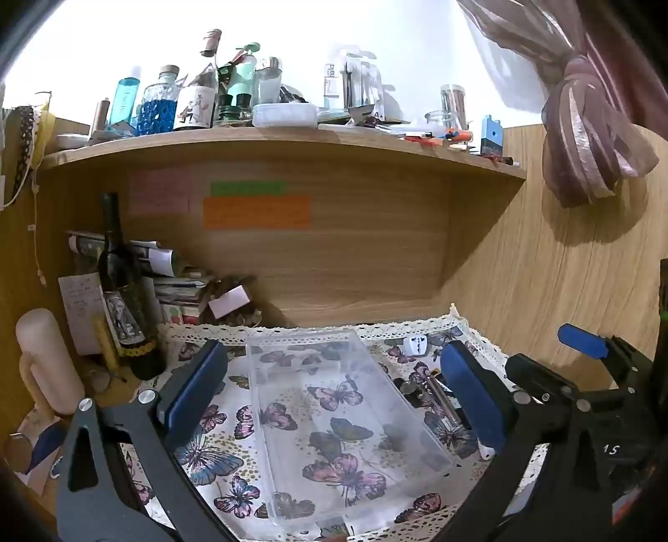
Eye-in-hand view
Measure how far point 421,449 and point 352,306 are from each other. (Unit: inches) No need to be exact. 14 in.
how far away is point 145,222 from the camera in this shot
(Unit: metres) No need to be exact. 0.41 m.
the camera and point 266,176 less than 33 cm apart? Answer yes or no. No.
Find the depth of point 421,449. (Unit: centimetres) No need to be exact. 24 cm.
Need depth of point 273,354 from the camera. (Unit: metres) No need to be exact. 0.40 m.
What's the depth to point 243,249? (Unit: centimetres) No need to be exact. 47 cm.
